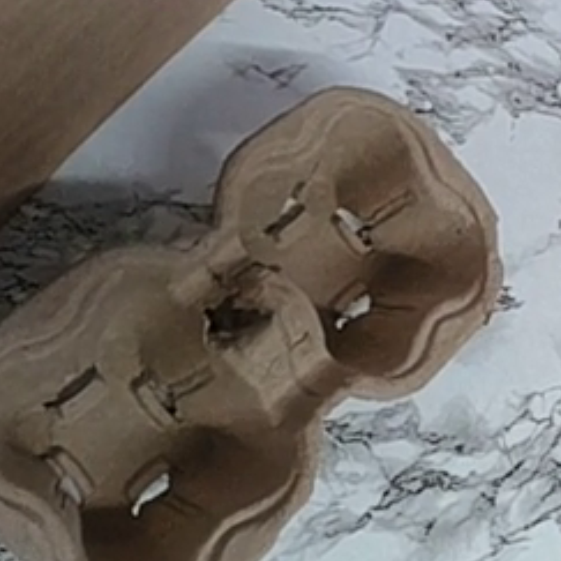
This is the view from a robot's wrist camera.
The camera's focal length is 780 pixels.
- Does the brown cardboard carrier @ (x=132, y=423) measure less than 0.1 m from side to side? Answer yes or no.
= Yes.
